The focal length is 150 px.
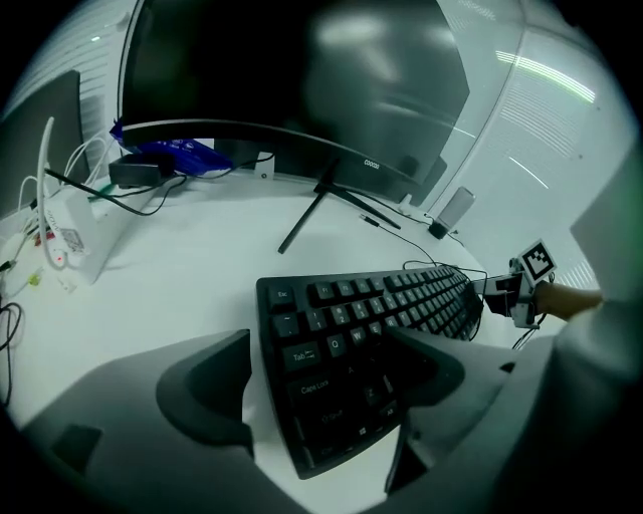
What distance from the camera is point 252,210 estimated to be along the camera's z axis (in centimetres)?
21.3

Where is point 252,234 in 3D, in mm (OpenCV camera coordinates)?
(-88, -29, 183)

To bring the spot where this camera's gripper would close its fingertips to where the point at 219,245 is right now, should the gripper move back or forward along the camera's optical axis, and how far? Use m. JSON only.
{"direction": "forward", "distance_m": 0.044}

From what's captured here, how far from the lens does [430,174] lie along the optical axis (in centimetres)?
48.5

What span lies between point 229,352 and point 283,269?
0.351ft

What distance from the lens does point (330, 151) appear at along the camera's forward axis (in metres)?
0.17

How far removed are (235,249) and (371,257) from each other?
0.20 m

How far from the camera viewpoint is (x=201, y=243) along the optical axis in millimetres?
145

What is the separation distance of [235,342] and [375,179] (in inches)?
19.77

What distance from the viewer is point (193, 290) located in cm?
11.2

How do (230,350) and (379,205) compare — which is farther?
(379,205)

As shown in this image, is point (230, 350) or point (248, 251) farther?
point (248, 251)

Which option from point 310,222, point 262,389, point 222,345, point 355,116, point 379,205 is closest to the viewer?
point 222,345

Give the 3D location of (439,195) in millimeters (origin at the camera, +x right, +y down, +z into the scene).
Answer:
(681, -358, 714)

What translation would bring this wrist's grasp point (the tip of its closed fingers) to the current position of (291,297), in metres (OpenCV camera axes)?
(-0.029, -0.025, -0.008)

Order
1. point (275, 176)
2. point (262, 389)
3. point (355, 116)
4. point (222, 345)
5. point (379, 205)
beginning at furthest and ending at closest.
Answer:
point (379, 205) → point (275, 176) → point (355, 116) → point (262, 389) → point (222, 345)

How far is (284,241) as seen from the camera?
0.19m

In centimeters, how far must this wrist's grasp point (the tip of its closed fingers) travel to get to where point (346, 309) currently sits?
1.7

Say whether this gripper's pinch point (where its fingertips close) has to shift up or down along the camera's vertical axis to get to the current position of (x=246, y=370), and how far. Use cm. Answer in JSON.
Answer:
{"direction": "down", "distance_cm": 2.3}

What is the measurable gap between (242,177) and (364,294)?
12.29 inches

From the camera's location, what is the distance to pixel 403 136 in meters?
0.21

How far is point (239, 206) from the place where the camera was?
208mm

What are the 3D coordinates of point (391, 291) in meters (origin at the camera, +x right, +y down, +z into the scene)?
(0.069, 0.035, 0.141)

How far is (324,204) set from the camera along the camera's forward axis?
0.30 meters

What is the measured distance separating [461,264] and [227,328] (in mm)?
657

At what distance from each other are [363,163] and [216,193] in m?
0.24

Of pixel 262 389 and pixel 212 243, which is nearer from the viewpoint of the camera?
pixel 262 389
